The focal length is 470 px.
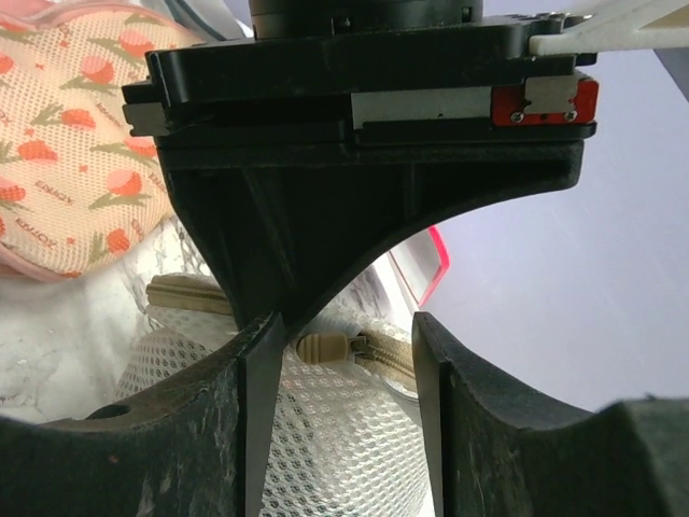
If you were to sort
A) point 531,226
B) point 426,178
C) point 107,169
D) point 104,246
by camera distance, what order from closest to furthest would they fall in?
point 426,178 → point 104,246 → point 107,169 → point 531,226

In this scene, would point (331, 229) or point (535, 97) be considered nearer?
point (535, 97)

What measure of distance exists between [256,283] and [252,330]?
0.03 meters

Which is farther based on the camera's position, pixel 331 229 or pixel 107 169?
pixel 107 169

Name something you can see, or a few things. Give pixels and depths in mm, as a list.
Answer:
- peach floral-print pouch [15,129]: 302 mm

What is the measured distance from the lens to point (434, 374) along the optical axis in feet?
0.33

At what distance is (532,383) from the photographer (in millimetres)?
596

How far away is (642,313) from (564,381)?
0.408 ft

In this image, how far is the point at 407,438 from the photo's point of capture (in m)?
0.17

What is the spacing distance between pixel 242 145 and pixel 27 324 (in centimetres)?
22.5

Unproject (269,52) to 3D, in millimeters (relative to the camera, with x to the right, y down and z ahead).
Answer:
(-14, -40, 90)

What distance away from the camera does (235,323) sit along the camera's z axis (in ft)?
0.56

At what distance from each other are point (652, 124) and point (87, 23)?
0.59 meters

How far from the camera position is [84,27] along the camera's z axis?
36.0 cm

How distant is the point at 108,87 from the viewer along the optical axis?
366 mm

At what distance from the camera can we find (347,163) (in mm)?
105

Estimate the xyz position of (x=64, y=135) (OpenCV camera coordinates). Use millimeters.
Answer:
(-188, -83, 321)

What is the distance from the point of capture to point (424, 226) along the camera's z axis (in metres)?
0.12
